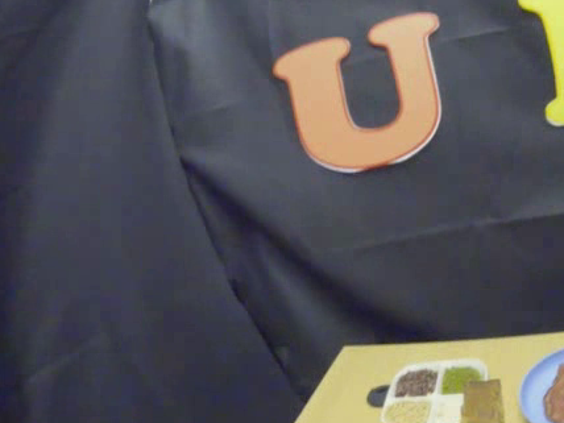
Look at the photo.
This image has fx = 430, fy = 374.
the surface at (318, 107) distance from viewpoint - 31.2 inches
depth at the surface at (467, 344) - 25.5 inches
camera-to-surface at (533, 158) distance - 24.8 inches
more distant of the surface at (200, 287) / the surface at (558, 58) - the surface at (200, 287)
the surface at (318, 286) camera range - 35.9 inches
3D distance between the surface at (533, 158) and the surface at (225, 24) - 27.8 inches
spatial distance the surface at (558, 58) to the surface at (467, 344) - 23.6 inches
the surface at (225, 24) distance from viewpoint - 32.6 inches
